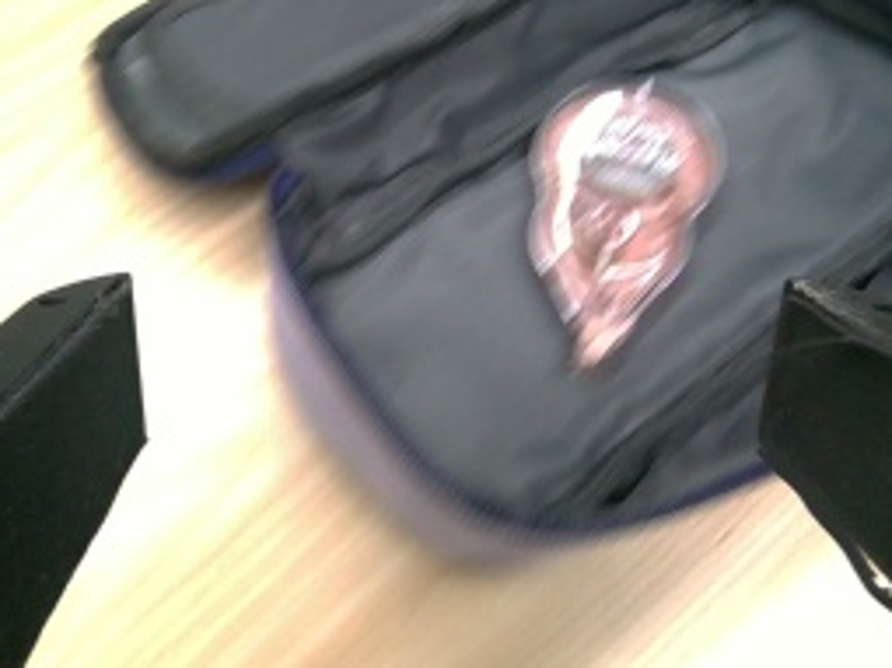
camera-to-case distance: 21.2 centimeters.
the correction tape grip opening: 4.7 centimeters.
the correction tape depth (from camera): 23.2 centimeters.
